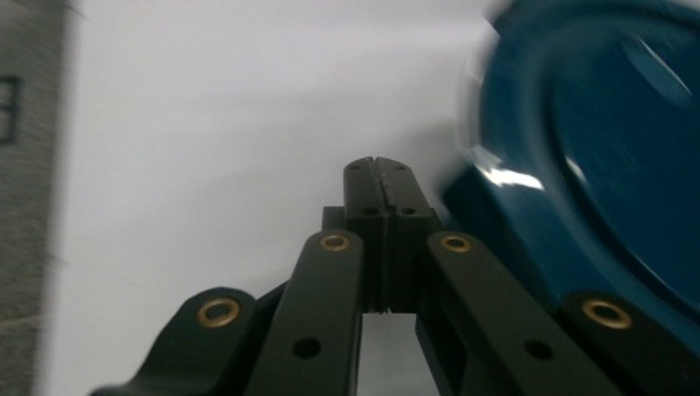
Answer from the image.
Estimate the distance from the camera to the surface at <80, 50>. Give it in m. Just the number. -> 0.160
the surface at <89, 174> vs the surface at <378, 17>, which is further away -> surface at <378, 17>
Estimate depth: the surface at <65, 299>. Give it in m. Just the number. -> 0.118
